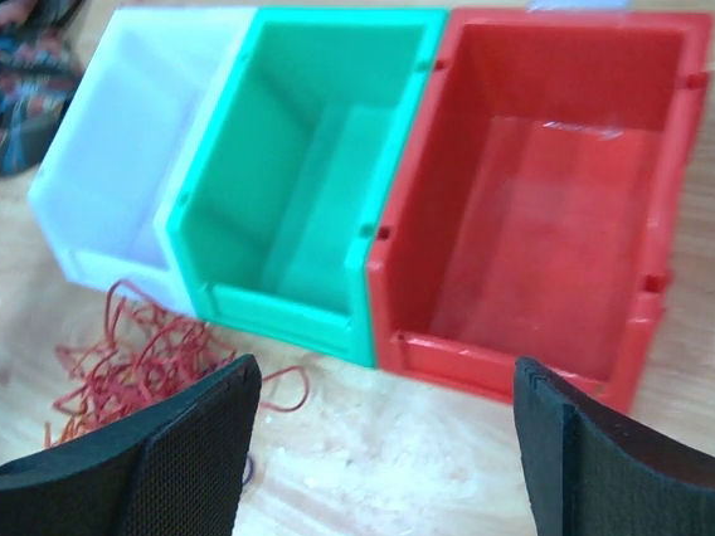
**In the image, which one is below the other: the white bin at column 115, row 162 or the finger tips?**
the finger tips

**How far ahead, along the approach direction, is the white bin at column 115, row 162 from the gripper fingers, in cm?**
23.0 centimetres

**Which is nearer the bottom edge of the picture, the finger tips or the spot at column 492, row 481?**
the spot at column 492, row 481

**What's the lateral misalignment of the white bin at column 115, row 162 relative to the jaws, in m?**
0.198 metres left

